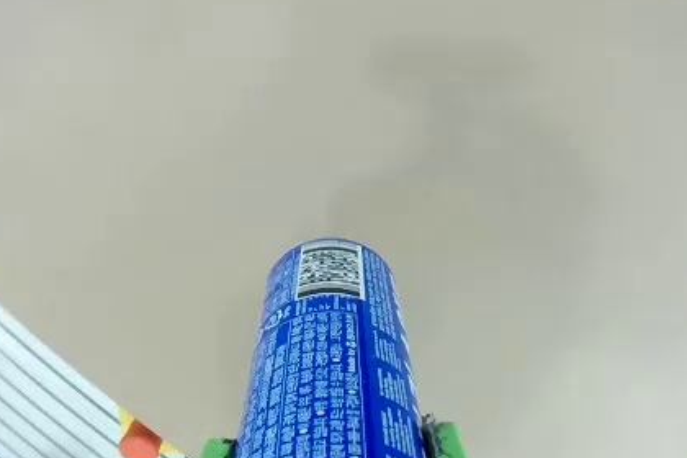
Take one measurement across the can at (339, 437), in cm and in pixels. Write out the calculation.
Physical size ~ 4.5 cm
Edges: (237, 437), (422, 437)
Size in the image = 422 - 237 = 185 px
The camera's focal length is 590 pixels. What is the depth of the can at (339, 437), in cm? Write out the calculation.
Depth = focal length * physical size / size in the image = 590 * 4.5 / 185 = 14.4 cm
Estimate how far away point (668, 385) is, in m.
0.42
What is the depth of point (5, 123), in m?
0.34
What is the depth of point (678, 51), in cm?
31.7
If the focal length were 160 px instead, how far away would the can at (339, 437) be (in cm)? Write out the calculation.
Depth = focal length * physical size / size in the image = 160 * 4.5 / 185 = 3.9 cm
